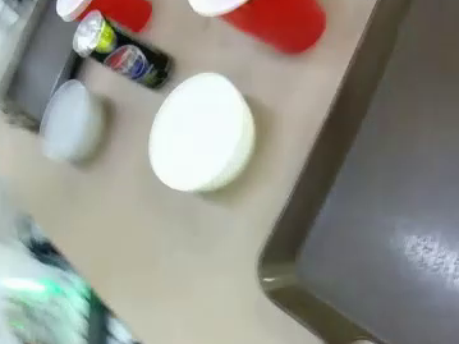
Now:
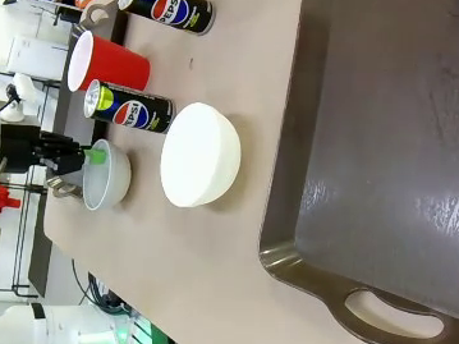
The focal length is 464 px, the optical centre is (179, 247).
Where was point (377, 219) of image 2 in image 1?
[402, 270]
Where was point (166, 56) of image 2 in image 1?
[176, 6]
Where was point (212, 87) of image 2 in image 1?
[228, 58]
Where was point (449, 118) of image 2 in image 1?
out of view
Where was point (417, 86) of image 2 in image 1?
out of view
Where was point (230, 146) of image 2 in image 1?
[245, 136]
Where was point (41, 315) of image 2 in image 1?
out of view
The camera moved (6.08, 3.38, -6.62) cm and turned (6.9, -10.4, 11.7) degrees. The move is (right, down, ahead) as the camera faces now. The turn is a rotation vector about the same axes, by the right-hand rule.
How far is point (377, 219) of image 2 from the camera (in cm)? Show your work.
Same point in image 1: (402, 270)
Lens distortion: too large to triangulate
Estimated depth ≈ 33.3 cm
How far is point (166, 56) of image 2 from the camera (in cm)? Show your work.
Same point in image 1: (176, 6)
Lens distortion: too large to triangulate
Estimated depth ≈ 65.1 cm
